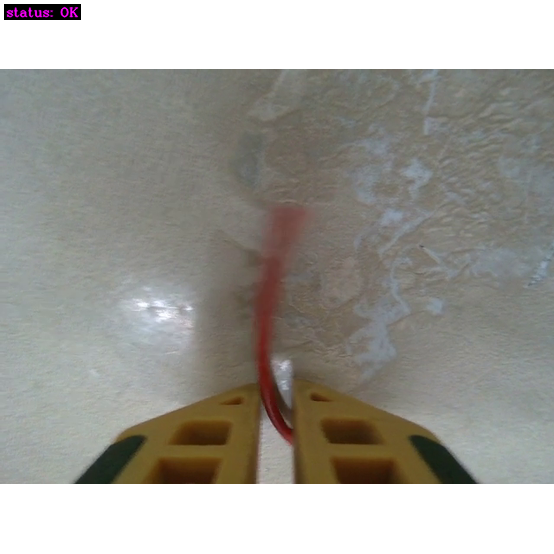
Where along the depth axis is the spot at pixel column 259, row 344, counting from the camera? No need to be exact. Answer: 88mm
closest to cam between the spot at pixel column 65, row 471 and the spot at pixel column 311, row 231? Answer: the spot at pixel column 311, row 231
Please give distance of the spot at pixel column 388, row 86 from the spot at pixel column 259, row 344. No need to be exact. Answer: 65mm
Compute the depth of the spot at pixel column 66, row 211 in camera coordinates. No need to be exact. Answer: 76mm
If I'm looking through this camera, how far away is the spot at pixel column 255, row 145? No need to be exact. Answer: 70mm
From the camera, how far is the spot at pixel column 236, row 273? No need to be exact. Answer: 81mm
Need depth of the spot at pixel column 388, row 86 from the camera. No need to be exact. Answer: 66mm
